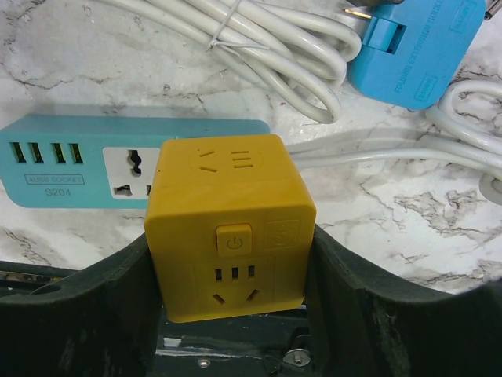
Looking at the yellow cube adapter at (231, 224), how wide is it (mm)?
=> It measures about 59 millimetres.
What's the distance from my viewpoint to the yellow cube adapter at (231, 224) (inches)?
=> The depth is 4.1 inches.
